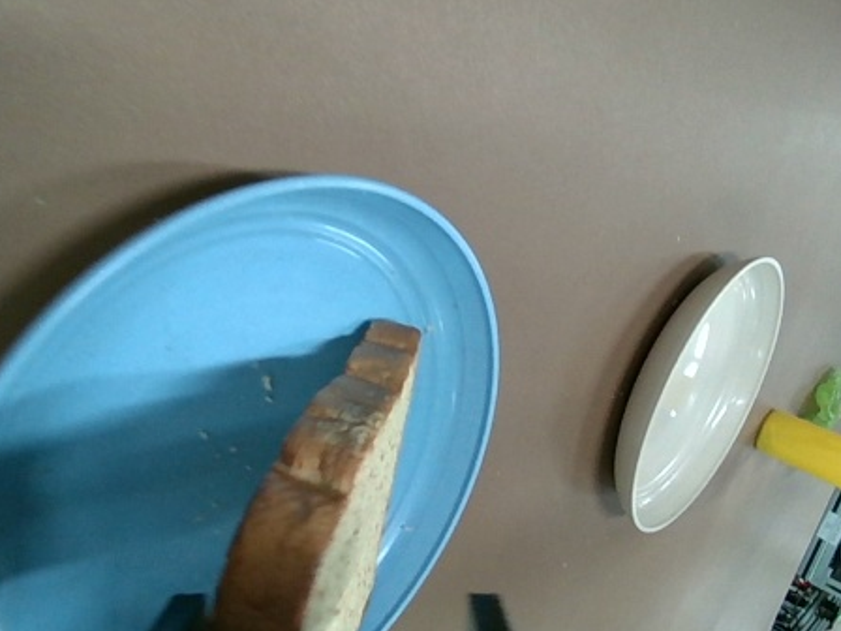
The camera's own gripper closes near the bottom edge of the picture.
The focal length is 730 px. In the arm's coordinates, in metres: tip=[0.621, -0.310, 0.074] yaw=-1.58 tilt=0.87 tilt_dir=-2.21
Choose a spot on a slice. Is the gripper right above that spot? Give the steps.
Slice: at (321, 515)
Going straight down, the gripper lands at: (319, 611)
Error right in the image ≈ 0.000 m
Error up in the image ≈ 0.034 m
Image right, in the arm's axes = (cos(yaw), sin(yaw)) = (cos(-1.58), sin(-1.58)) = (-0.009, -1.000)
Image up, in the arm's axes = (-sin(yaw), cos(yaw)) = (1.000, -0.009)
Move = error right × image right + error up × image up = 0.000 × (-0.009, -1.000) + 0.034 × (1.000, -0.009) = (0.034, 0.000) m
Target = tip + move = (0.621, -0.310) + (0.034, 0.000) = (0.655, -0.310) m
Distance to move = √(0.034² + 0.000²) = 0.034 m
Lined up (within 0.02 m)? 0.034 ≥ 0.02, so no
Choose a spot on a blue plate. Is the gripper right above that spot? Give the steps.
Blue plate: at (115, 457)
Going straight down, the gripper lands at: (319, 611)
Error right in the image ≈ -0.013 m
Error up in the image ≈ 0.014 m
Image right, in the arm's axes = (cos(yaw), sin(yaw)) = (cos(-1.58), sin(-1.58)) = (-0.009, -1.000)
Image up, in the arm's axes = (-sin(yaw), cos(yaw)) = (1.000, -0.009)
Move = error right × image right + error up × image up = -0.013 × (-0.009, -1.000) + 0.014 × (1.000, -0.009) = (0.014, 0.013) m
Target = tip + move = (0.621, -0.310) + (0.014, 0.013) = (0.635, -0.297) m
Distance to move = √(0.014² + 0.013²) = 0.019 m
Lined up (within 0.02 m)? 0.019 < 0.02, so yes
